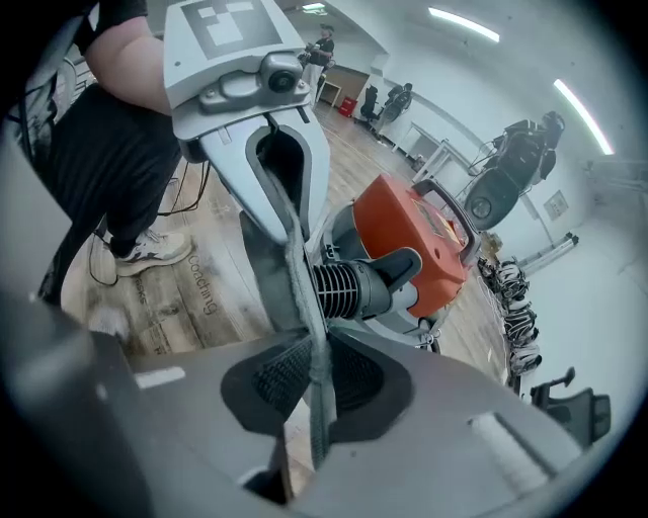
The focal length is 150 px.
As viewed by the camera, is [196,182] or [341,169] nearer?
[196,182]

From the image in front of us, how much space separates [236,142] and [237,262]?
1.368ft

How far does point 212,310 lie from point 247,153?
427 millimetres

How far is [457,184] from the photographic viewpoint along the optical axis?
2638 mm

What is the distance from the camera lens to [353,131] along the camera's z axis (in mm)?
2451

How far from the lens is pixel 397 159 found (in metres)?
2.46

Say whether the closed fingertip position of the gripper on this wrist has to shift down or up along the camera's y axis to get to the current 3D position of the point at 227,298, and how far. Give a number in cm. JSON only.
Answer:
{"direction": "down", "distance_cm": 7.4}

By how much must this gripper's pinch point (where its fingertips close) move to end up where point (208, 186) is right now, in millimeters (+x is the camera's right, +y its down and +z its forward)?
(-503, -349, 434)

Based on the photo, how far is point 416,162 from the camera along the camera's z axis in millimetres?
2495

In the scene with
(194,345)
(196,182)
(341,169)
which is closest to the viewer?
(194,345)

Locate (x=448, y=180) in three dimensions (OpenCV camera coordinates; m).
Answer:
(2.824, -1.688, 2.730)

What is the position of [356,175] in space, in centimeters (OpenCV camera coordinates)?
(29.1, -71.1, 127.2)

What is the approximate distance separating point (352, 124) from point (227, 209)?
377.2 cm

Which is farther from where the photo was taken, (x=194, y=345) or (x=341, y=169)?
(x=341, y=169)

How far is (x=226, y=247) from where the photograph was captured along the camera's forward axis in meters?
0.45

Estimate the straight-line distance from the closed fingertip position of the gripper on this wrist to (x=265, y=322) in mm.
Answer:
352

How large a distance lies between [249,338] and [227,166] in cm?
41.1

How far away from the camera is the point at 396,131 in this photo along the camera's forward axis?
10.003ft

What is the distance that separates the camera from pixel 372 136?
2857mm

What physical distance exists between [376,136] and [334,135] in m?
2.11

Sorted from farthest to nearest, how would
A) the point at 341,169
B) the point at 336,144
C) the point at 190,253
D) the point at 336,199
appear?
the point at 336,144, the point at 341,169, the point at 336,199, the point at 190,253

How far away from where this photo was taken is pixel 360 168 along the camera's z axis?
1.42 meters

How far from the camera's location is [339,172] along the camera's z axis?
1163 mm

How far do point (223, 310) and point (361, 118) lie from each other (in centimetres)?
489.1

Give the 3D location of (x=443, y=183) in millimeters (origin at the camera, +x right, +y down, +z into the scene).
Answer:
(2768, -1640, 2823)

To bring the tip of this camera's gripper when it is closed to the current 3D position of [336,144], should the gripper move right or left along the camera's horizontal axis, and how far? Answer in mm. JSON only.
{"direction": "right", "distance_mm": 149}

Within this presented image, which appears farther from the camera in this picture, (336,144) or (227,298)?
(336,144)
